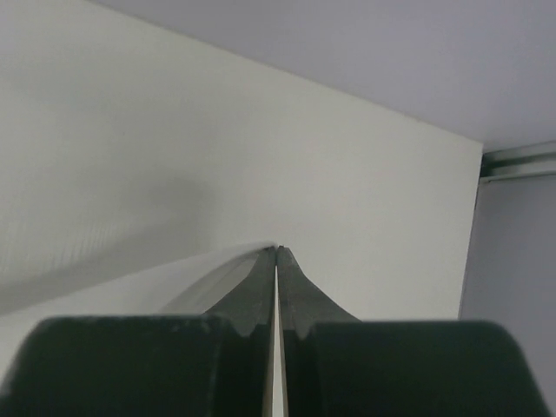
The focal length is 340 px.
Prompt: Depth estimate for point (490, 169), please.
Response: Roughly 39.7 centimeters

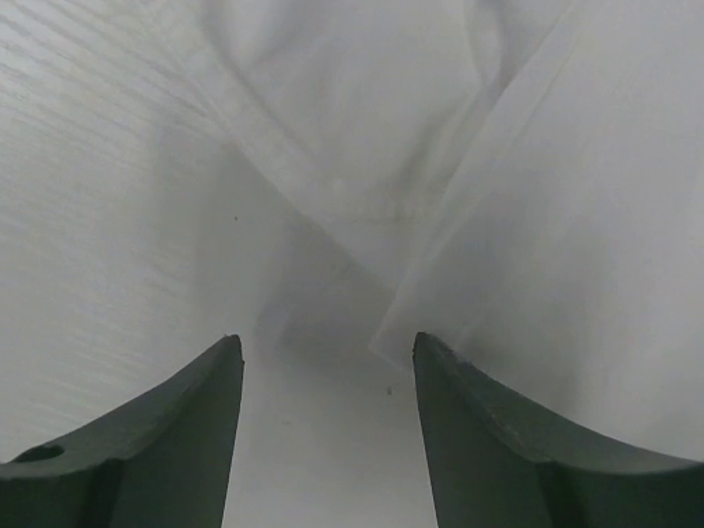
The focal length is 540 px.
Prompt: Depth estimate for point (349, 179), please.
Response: Roughly 15.5 centimeters

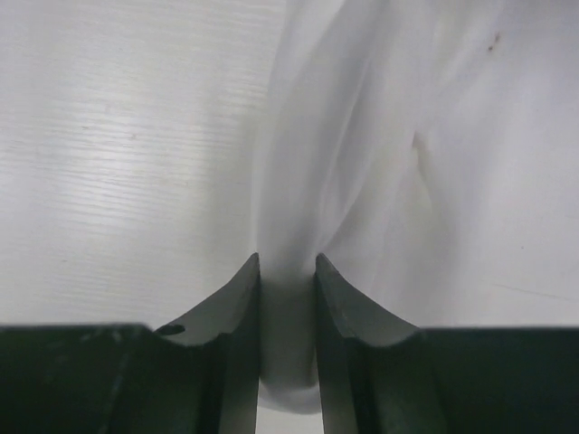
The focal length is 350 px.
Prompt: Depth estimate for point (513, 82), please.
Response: Roughly 18.1 centimeters

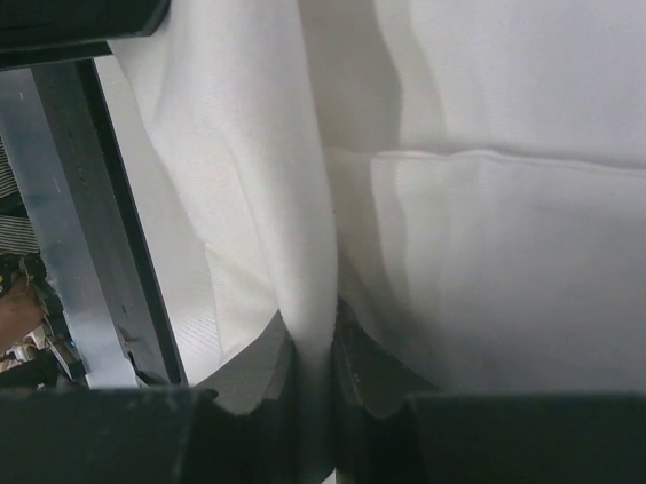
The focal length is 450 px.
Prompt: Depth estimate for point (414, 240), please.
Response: Roughly 11.4 centimeters

